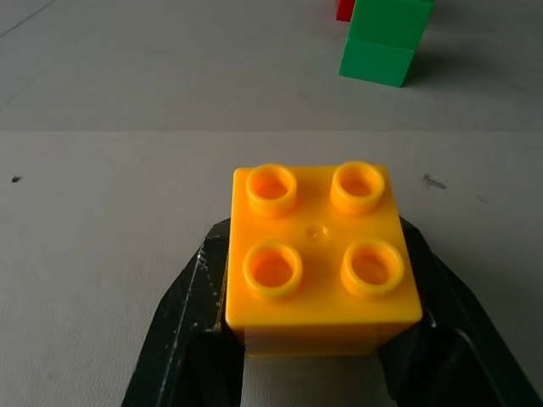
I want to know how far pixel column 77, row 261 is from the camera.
It's about 106 millimeters away.

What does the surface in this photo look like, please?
A plain grey, flat surface

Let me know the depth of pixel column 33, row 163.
Its depth is about 134 millimeters.

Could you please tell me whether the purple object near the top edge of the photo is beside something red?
The object near the top edge with something red beside it is actually green, not purple.

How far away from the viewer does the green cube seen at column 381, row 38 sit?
I'd estimate 154 millimeters.

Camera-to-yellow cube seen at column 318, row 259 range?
Its depth is about 64 millimeters.

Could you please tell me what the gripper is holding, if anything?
A yellow-orange toy brick

